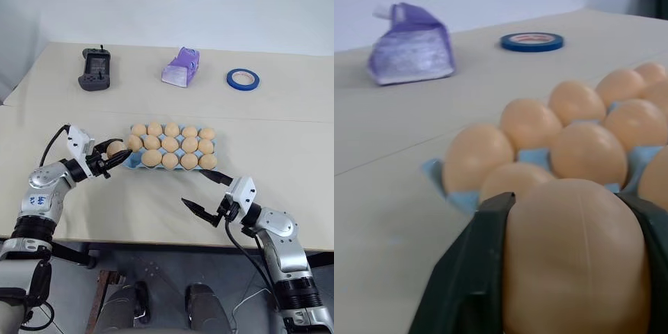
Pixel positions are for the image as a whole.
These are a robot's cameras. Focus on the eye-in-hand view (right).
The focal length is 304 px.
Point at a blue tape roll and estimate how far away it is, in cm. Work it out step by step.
Pixel: (531, 40)
Opposite edges: (500, 42), (563, 42)
Apparent size = 563 - 500 = 63 px
Physical size ≈ 11.0 cm
Depth = focal length * physical size / apparent size = 304 * 11.0 / 63 = 53.1 cm
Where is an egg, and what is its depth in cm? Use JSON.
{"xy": [574, 274], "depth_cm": 6.4}
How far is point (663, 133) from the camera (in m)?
0.181
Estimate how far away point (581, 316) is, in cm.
6.2
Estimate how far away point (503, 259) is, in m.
0.069
